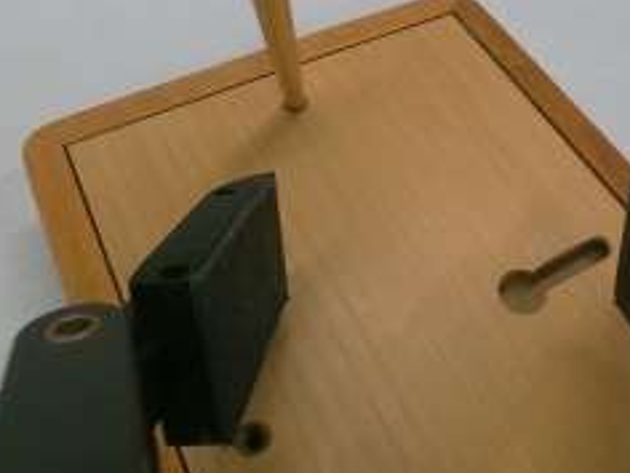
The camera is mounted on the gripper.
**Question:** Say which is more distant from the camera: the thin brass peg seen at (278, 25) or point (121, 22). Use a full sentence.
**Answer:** For the thin brass peg seen at (278, 25) versus point (121, 22), the deeper object is point (121, 22).

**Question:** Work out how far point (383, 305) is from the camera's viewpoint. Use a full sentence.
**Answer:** From the viewpoint of this photo, point (383, 305) is 13.2 cm away.

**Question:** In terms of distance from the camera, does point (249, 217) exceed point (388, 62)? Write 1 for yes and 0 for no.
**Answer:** 0

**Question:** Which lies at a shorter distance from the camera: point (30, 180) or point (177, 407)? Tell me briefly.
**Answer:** Depth-wise, of point (30, 180) and point (177, 407), the nearer is point (177, 407).

